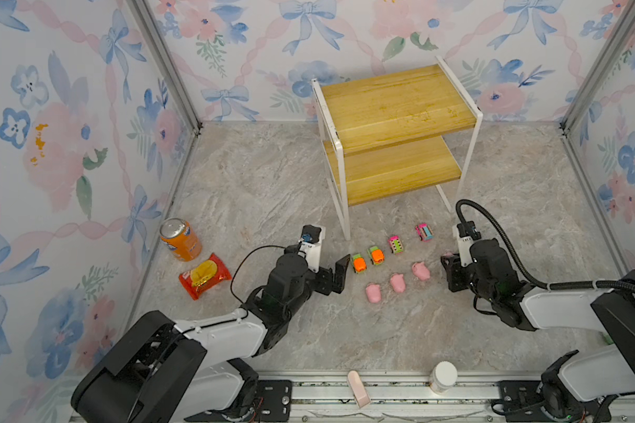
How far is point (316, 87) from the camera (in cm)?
79.9
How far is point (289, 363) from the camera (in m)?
0.803
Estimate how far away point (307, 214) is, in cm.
102.3
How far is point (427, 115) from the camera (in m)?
0.782
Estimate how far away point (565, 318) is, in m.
0.582
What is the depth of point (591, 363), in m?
0.578
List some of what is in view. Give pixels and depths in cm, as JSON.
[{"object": "pink eraser block", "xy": [353, 374], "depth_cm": 75.7}, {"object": "white bottle cap", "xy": [444, 376], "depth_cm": 71.6}, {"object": "wooden two-tier white-frame shelf", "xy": [383, 136], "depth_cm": 74.8}]
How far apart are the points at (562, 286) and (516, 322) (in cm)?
12.0
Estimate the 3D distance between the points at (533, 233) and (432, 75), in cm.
48.2
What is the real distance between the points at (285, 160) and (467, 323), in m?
0.643
